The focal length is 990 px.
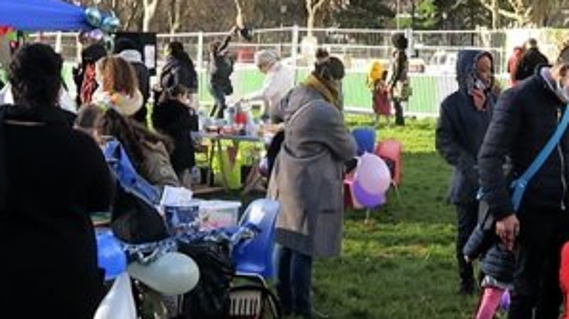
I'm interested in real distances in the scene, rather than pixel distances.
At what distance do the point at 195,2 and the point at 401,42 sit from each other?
37038 millimetres

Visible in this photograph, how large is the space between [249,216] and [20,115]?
2118 millimetres

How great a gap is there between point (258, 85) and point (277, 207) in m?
16.1

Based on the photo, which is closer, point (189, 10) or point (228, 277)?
point (228, 277)

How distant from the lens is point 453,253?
8.19 metres

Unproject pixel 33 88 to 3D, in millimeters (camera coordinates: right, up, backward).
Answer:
(-895, 252, -3610)

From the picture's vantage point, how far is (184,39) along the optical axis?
25.5 metres

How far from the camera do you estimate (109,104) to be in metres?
5.22

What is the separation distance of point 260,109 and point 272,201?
7.87 meters

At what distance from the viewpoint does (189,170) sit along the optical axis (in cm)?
938

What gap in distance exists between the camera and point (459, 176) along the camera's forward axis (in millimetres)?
6541

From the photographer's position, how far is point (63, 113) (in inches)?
145

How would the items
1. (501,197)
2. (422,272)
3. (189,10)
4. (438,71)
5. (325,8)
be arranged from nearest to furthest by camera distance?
(501,197) → (422,272) → (438,71) → (325,8) → (189,10)

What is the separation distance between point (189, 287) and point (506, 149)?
1586 millimetres

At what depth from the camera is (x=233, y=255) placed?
17.4ft

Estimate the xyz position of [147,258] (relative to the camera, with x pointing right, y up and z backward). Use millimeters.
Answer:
(-620, -453, -4573)

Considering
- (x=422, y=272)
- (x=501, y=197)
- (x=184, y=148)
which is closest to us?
(x=501, y=197)

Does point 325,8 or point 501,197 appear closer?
point 501,197

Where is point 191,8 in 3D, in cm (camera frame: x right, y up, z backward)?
(-499, 817, -5422)

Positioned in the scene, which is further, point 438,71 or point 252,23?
point 252,23

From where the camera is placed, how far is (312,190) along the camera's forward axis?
6.03 metres

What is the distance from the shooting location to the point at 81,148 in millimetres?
3629

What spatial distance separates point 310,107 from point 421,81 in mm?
15243
